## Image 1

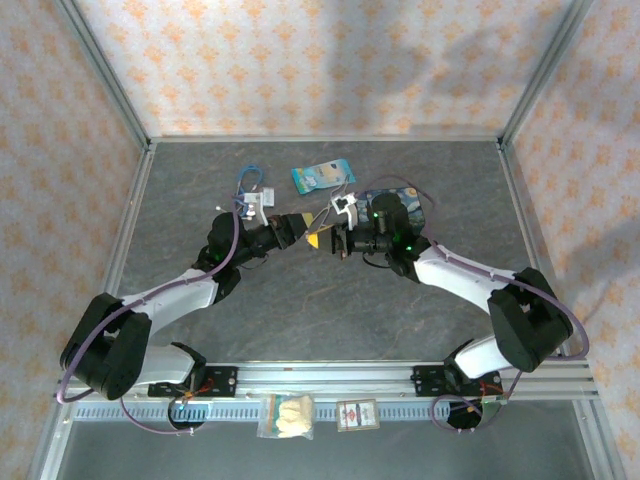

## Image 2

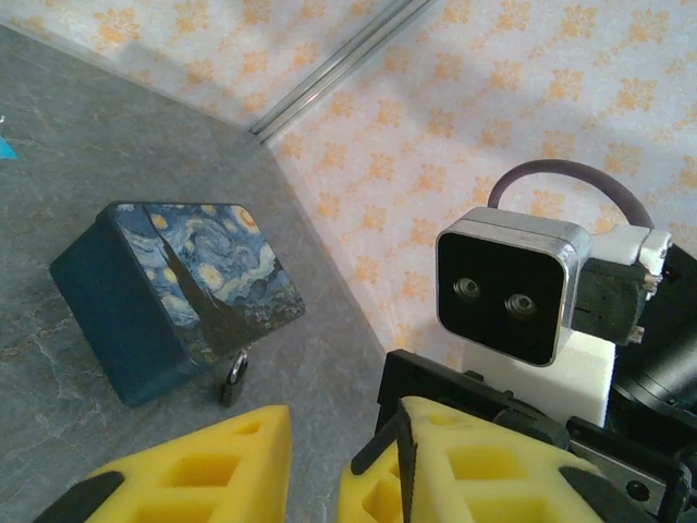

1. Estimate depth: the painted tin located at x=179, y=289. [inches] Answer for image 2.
approximately 11.5 in
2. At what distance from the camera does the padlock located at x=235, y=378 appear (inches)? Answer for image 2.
approximately 13.9 in
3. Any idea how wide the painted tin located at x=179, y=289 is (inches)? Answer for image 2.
approximately 7.2 in
